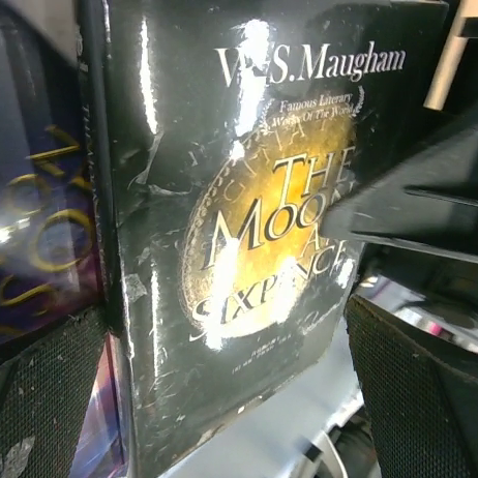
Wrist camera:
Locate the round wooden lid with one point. not found
